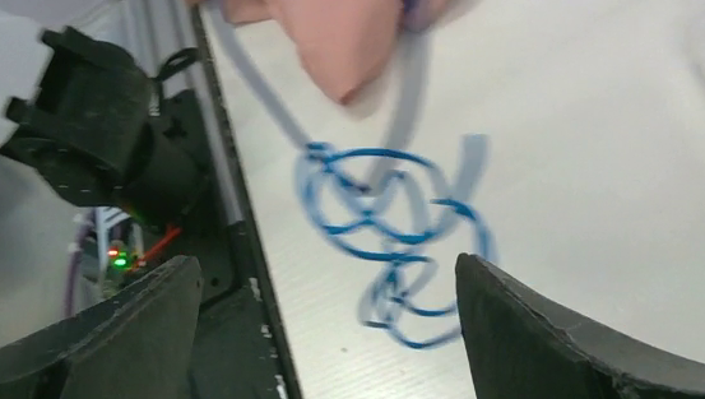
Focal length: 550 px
what depth is point (148, 38) at
[1] 24.8cm
[2] 255.0cm
[3] 54.0cm
[4] 117.3cm
3
farther from camera: point (497, 295) or point (233, 209)?
[1] point (497, 295)
[2] point (233, 209)
2
Which one's nearer, point (339, 168) or point (26, 196)?
[1] point (26, 196)
[2] point (339, 168)
2
So how far is point (26, 196) from point (446, 97)?
[1] 24.7cm
[2] 64.2cm
[3] 39.8cm
3
